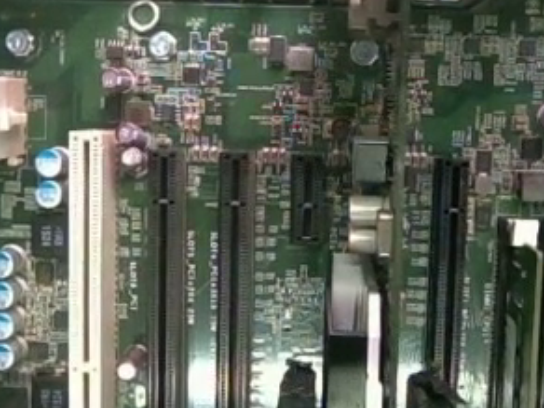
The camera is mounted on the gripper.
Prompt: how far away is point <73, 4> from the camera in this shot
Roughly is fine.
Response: approx. 21 cm

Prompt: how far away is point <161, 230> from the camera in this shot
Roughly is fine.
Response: approx. 22 cm

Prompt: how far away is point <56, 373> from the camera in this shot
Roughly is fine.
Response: approx. 23 cm

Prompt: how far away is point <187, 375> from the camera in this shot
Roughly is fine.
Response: approx. 22 cm

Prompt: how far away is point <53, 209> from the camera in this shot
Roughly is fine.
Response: approx. 22 cm

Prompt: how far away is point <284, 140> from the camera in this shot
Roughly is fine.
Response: approx. 21 cm

